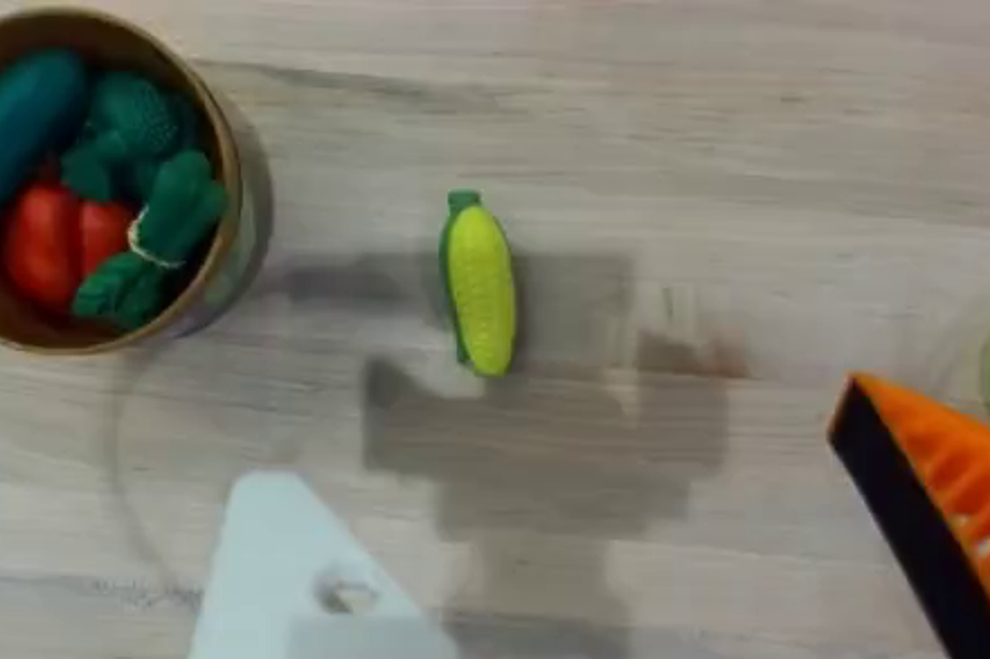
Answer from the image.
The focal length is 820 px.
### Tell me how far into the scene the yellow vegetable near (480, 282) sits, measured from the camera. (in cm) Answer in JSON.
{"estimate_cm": 40.7}

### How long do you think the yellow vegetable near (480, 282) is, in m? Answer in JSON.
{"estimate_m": 0.093}

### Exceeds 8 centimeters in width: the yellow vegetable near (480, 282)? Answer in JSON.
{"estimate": false}

